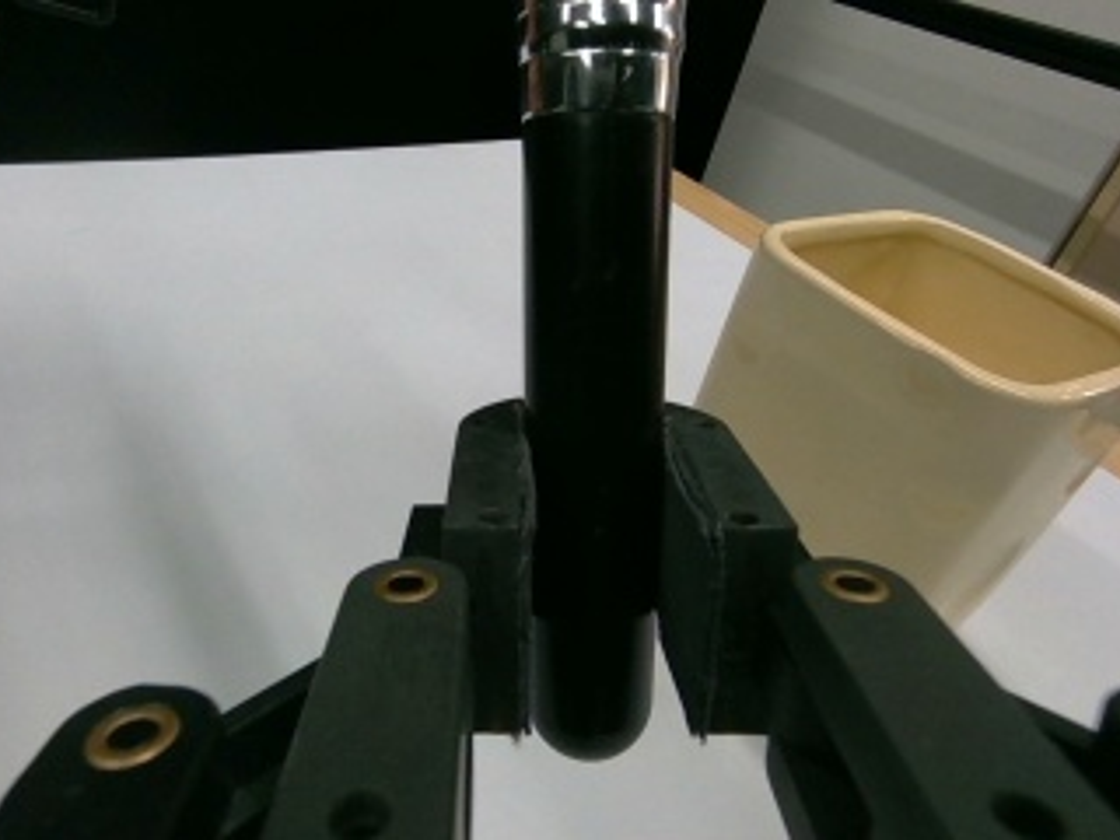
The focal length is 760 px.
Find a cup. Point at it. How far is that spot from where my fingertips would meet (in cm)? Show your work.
Where the fingertips would meet: pixel (584, 463), depth ≈ 11.2 cm
Cup: pixel (929, 383), depth ≈ 15.6 cm
Ahead = object depth - fingertip depth = 15.6 - 11.2 = 4.4 cm
Right of the fingertips ≈ 7.4 cm
Down from the fingertips ≈ -1.4 cm
Distance = sqrt(ahead^2 + right^2 + down^2) = sqrt(4.4^2 + 7.4^2 + (-1.4)^2) = 8.7 cm
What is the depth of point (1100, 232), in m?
1.194
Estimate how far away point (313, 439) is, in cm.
26.8
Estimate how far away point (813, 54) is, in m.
1.523
